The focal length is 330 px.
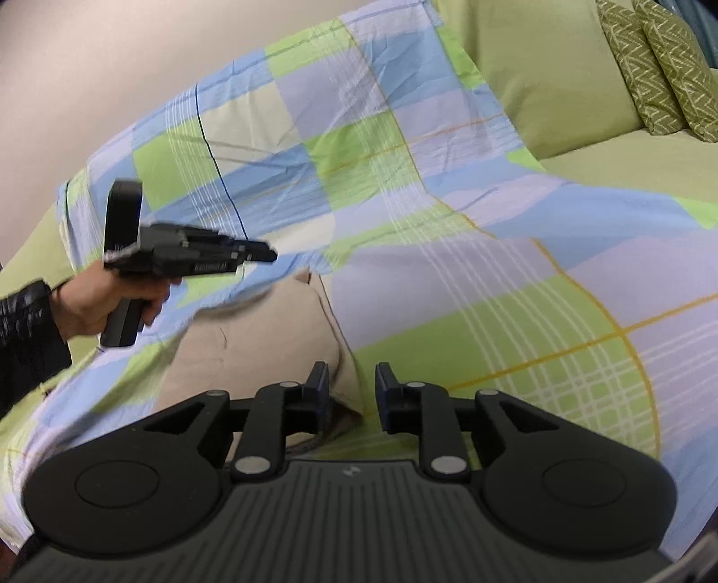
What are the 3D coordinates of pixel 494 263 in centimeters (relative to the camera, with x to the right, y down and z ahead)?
(9.4, -2.2, 21.4)

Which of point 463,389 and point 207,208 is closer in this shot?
point 463,389

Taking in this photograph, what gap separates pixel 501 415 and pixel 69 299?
0.35 metres

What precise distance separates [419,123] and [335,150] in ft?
0.52

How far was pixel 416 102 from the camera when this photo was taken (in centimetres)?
51.8

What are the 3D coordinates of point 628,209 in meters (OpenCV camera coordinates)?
(0.218, -0.068, 0.196)

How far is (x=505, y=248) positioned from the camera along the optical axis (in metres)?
0.22

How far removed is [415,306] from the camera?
0.21 metres

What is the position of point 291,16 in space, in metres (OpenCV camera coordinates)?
(-0.166, -0.726, 0.640)

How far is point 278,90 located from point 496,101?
0.39 meters

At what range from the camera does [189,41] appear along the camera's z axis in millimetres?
645

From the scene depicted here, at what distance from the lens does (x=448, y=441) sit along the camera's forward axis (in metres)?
0.07

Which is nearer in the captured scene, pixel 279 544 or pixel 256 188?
pixel 279 544

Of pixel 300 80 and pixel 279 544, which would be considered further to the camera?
pixel 300 80

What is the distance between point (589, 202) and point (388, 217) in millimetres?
274

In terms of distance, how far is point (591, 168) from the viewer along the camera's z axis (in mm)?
427

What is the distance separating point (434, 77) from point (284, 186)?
0.34m

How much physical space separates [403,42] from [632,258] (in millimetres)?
561

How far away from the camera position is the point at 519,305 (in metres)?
0.17

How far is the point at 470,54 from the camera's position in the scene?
19.03 inches

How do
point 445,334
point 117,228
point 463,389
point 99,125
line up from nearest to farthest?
point 463,389 → point 445,334 → point 117,228 → point 99,125

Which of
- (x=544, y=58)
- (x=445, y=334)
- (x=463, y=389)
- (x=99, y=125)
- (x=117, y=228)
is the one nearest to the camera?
(x=463, y=389)

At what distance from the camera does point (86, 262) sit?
60.9 centimetres
